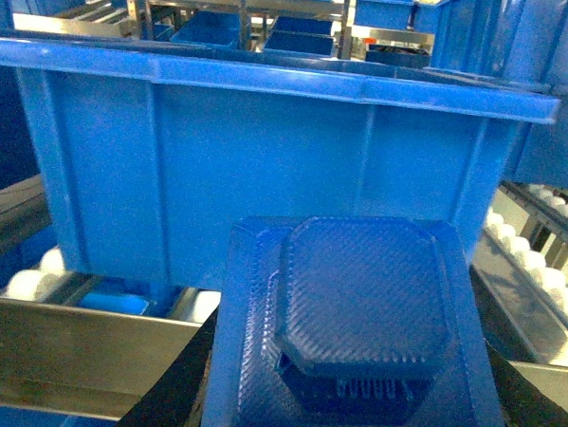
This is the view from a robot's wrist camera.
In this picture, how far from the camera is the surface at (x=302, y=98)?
About 222 mm
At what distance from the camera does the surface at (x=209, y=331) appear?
About 72 mm
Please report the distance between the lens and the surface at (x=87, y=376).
About 266 mm
